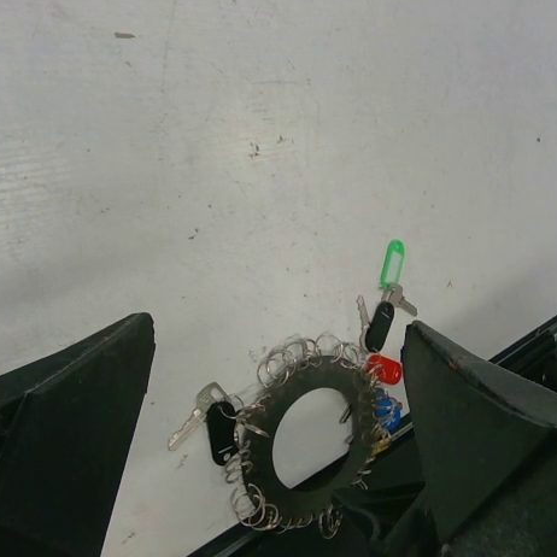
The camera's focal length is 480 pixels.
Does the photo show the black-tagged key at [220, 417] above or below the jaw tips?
Below.
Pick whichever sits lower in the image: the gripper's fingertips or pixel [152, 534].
Pixel [152, 534].
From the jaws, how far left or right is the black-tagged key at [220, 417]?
4.7 cm to the left.
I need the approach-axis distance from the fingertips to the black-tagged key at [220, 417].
5.2 cm.
